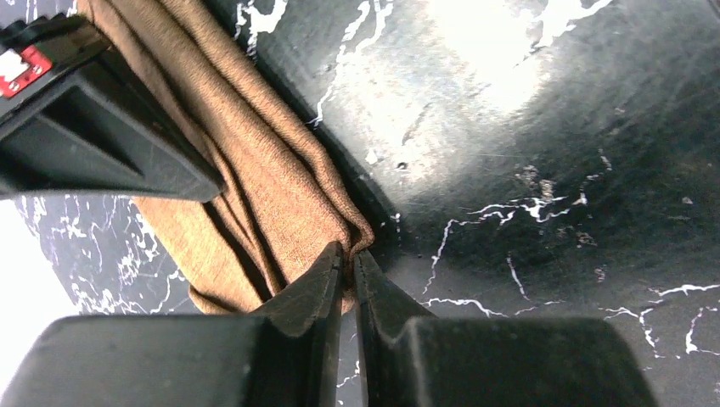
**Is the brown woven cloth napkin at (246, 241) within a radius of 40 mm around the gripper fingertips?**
No.

